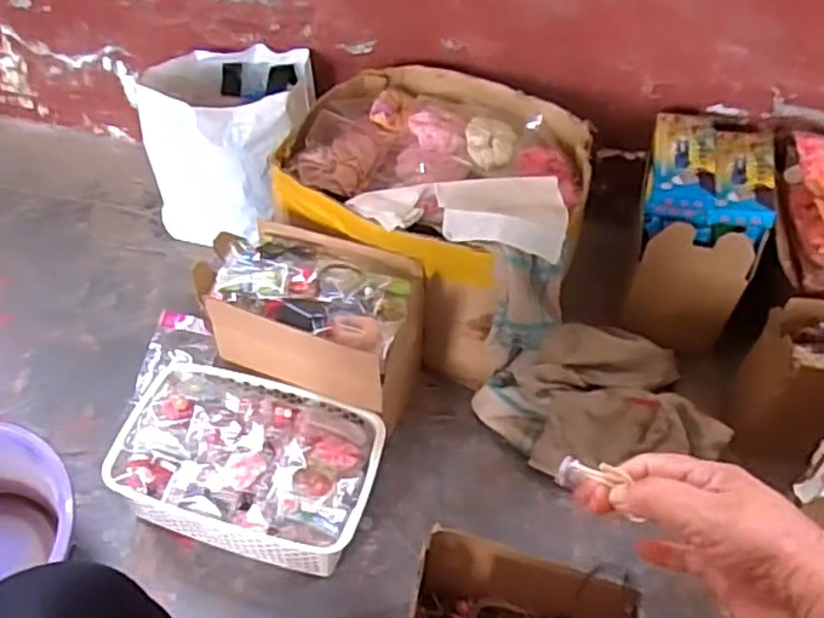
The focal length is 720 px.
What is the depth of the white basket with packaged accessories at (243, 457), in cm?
86.9
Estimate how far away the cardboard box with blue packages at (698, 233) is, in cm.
100.3
